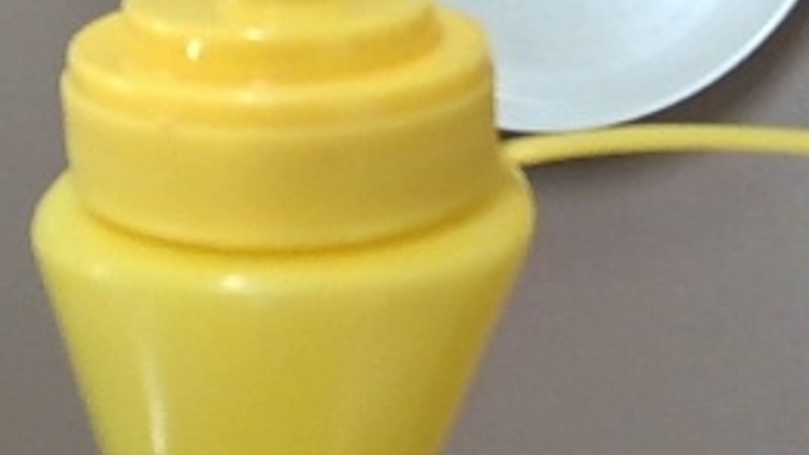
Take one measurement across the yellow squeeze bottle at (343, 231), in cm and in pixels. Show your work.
Actual size: about 4.0 cm
Edge pixels: (56, 314), (521, 181)
Size in the image = sqrt((521 - 56)^2 + (314 - 181)^2) = 484 px
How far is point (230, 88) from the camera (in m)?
0.091
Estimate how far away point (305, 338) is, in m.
0.091
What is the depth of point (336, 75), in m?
0.093
